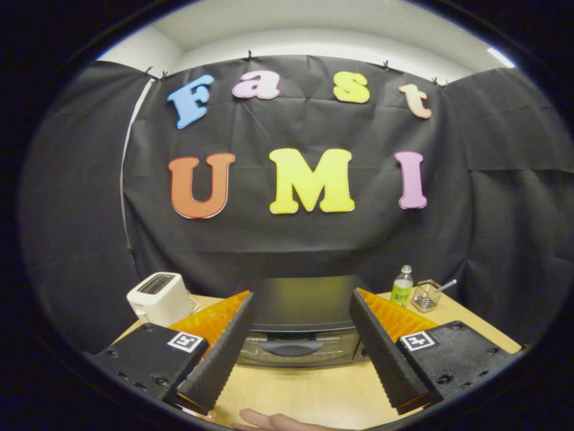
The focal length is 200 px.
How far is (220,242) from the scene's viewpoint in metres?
0.761

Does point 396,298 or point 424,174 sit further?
point 424,174

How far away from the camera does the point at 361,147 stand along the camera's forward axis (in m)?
0.781

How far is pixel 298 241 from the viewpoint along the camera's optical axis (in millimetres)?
764

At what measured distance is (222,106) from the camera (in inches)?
30.85

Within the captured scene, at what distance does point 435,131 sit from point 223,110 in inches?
43.37

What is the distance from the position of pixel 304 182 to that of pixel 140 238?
831mm

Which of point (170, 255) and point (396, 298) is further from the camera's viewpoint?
point (170, 255)

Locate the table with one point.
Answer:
[305, 392]

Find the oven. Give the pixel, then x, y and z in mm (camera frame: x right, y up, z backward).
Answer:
(299, 323), at (17, -206, -280)

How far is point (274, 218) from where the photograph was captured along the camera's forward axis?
0.771m

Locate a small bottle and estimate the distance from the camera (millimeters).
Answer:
(402, 287), 445 millimeters

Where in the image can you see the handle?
[292, 347]

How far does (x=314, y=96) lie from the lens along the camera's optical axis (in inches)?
30.83

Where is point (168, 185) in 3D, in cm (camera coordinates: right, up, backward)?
(-54.3, 16.1, -76.7)

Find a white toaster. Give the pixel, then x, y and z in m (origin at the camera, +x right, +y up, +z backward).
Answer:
[159,297], at (-0.334, -0.233, -0.380)

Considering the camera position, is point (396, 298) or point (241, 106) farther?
point (241, 106)

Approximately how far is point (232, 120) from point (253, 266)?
2.452 ft

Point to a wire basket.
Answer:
[427,296]

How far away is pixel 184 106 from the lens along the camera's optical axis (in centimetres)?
78.2

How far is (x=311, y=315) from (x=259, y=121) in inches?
33.64

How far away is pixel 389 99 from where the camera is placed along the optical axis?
77.1cm

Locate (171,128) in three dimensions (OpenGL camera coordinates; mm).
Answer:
(-602, 512, -778)
